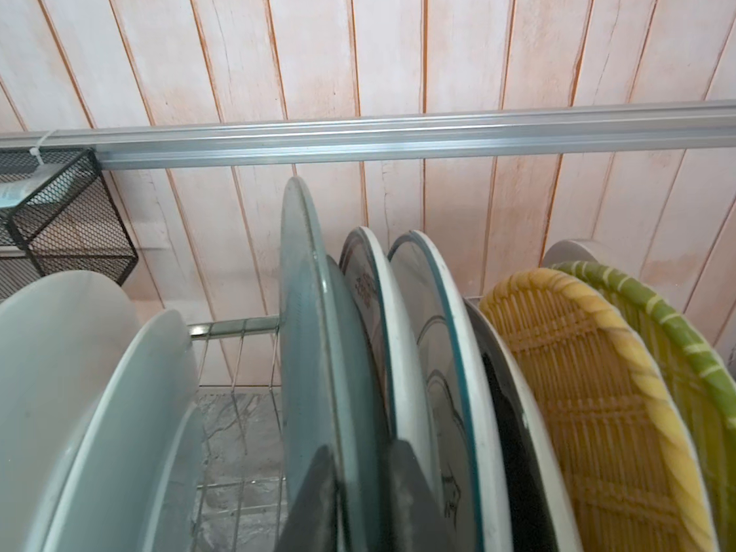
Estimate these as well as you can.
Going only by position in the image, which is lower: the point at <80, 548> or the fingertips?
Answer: In the image, the point at <80, 548> appears lower than the fingertips.
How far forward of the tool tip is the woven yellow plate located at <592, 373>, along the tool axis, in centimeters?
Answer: Still 5.5 cm.
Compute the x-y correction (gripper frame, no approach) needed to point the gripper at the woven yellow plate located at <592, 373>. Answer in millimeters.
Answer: It's 79 mm right and 27 mm down.
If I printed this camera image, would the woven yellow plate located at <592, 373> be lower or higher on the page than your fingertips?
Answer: The woven yellow plate located at <592, 373> is higher in the camera image.
